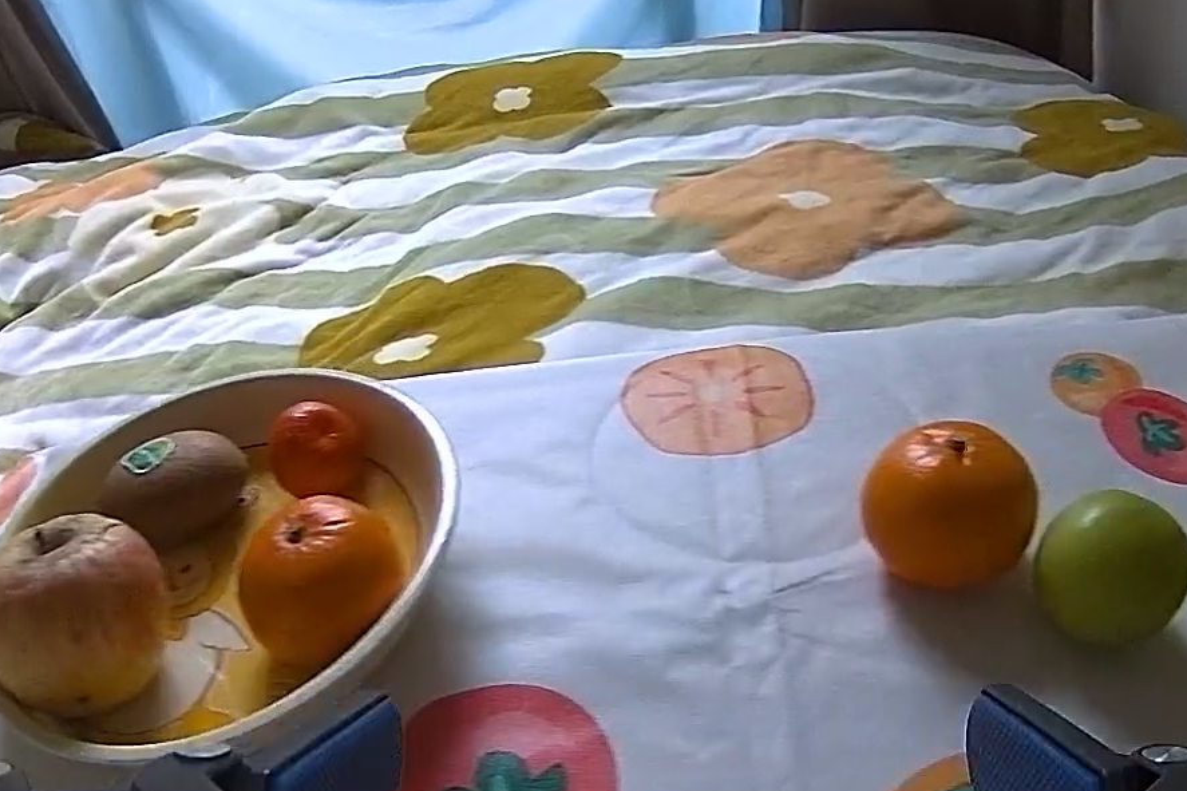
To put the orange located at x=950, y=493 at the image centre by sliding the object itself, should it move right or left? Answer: left
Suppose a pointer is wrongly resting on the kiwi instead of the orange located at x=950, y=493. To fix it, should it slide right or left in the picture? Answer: right
